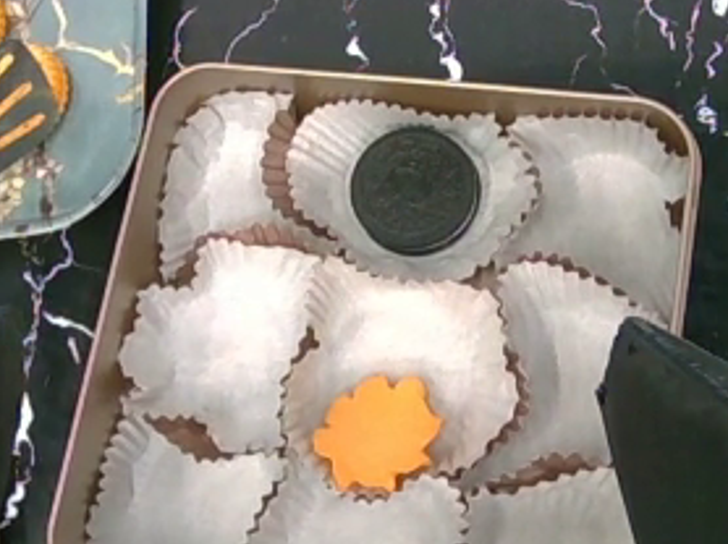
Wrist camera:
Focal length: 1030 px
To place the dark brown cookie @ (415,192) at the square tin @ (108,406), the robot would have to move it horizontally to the left in the image.
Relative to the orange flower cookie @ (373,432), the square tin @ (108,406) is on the left in the image.
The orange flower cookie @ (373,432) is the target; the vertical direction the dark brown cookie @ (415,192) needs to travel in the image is down.
